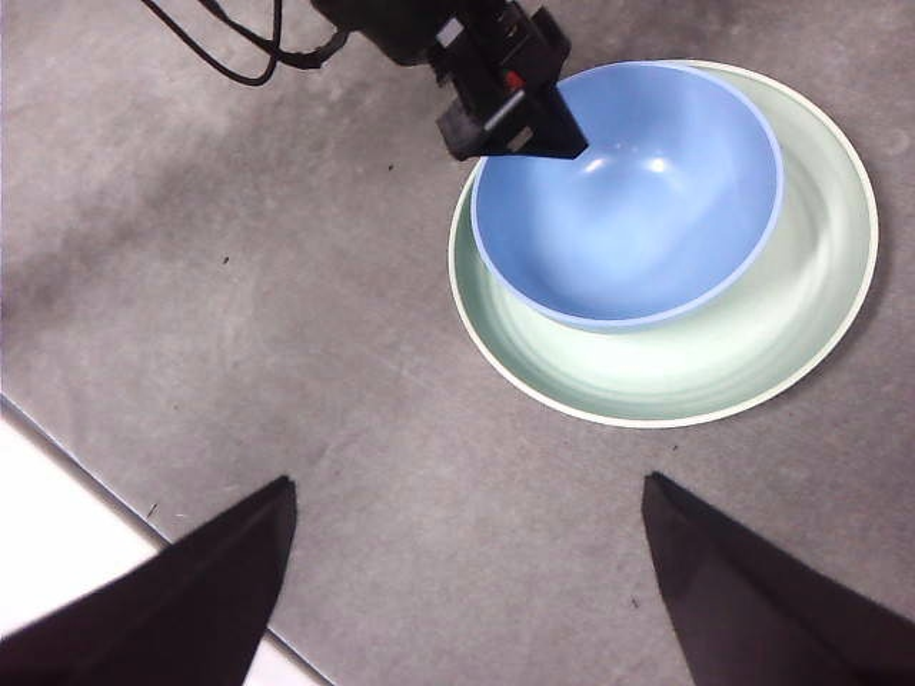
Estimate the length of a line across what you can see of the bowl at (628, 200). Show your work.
Real size ≈ 13.3 cm
Opposite edges: (528, 302), (738, 92)
Apparent size = √((738 - 528)² + (302 - 92)²) = 297 px
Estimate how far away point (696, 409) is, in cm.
29.4
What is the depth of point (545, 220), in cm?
35.4
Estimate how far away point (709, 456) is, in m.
0.296
